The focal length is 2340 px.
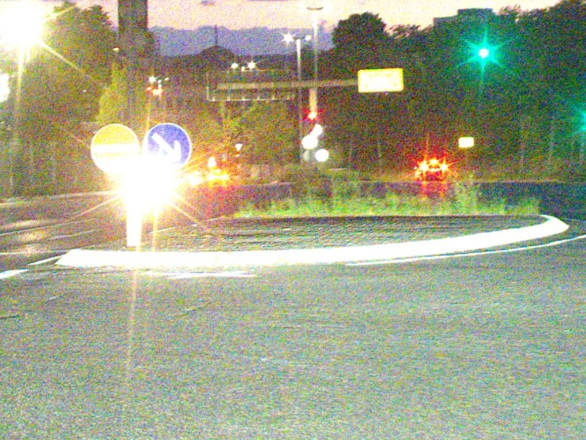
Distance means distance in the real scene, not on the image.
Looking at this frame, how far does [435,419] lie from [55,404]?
2.26 metres

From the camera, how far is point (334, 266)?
1028 inches

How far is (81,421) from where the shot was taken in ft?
41.8

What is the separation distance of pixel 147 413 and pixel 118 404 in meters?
0.50

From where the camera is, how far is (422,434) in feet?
40.3

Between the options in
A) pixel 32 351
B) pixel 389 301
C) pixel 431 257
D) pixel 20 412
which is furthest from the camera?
pixel 431 257

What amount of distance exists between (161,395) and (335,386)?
115cm

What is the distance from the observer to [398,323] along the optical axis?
19.3m

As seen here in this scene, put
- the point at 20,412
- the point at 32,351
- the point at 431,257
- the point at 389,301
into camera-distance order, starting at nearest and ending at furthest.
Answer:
the point at 20,412, the point at 32,351, the point at 389,301, the point at 431,257

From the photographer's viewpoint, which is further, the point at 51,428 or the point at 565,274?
the point at 565,274

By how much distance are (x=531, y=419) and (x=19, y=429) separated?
2.80 m

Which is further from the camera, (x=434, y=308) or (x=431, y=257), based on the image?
(x=431, y=257)

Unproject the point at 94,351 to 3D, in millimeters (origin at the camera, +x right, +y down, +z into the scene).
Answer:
(-1441, 947, 17044)

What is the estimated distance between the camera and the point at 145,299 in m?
22.1

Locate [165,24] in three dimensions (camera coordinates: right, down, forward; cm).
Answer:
(-158, -239, 2891)

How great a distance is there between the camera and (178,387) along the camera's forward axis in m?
14.5

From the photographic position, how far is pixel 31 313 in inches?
809

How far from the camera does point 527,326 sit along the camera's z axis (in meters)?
18.9

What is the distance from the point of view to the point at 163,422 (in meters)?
12.9

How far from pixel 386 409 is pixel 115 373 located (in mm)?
2663

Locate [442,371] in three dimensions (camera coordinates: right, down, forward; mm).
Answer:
(984, 989, 15462)

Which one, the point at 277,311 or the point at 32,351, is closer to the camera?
the point at 32,351

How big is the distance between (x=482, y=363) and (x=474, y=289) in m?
6.73
